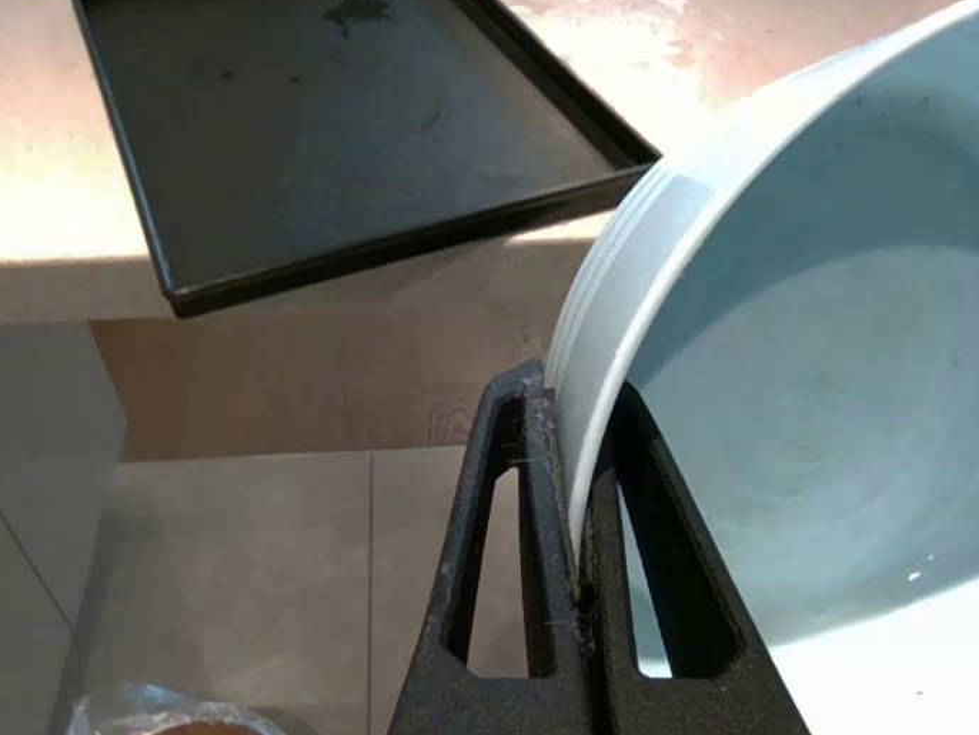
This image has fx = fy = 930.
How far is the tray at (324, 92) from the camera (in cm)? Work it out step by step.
True size ≈ 24.6 cm
Edge pixels: (119, 146), (536, 38)
Apparent size = sqrt((536 - 119)^2 + (146 - 38)^2) = 431 px
Distance from the camera = focal length * true size / apparent size = 930 * 24.6 / 431 = 53.1 cm
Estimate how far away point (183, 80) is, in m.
0.525
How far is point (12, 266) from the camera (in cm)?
42.7
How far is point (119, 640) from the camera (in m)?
1.239
